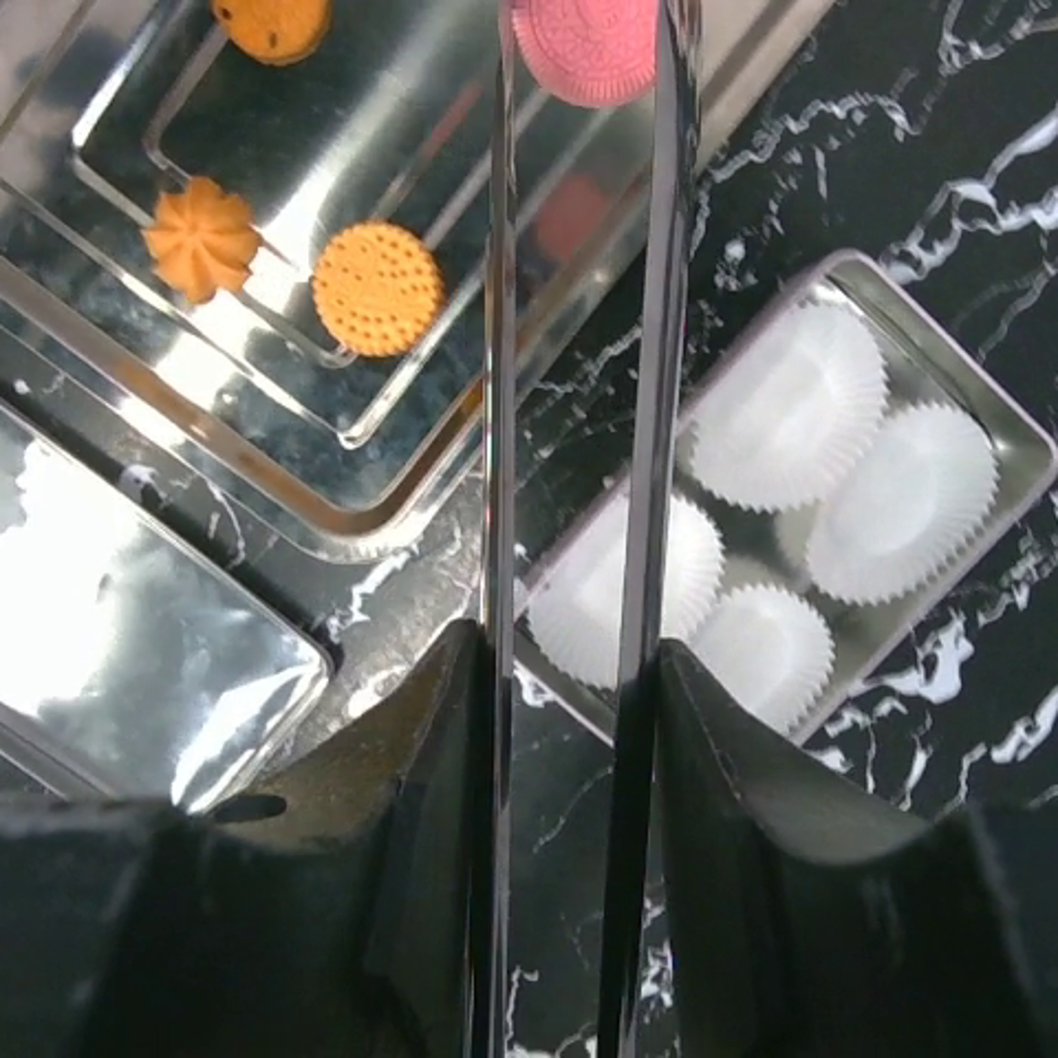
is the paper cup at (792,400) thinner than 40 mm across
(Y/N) N
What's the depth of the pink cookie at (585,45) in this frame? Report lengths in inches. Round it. 8 in from the camera.
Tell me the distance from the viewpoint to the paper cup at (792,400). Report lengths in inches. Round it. Maybe 13 in.
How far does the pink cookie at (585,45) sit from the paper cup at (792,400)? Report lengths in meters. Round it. Around 0.16 m.
